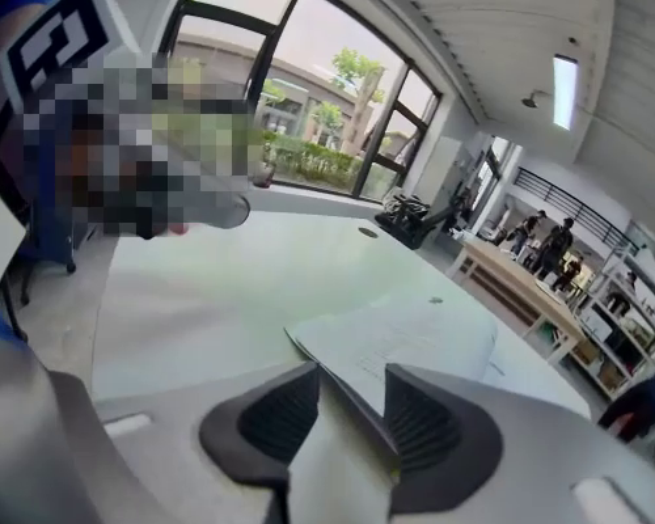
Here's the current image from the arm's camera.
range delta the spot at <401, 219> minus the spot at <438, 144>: -0.7 m
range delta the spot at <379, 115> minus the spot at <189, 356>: 2.2 m
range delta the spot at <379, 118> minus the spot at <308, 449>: 2.2 m
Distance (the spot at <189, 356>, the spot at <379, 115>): 3.1 m
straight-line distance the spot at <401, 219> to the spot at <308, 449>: 2.0 m
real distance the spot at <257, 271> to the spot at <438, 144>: 3.5 m
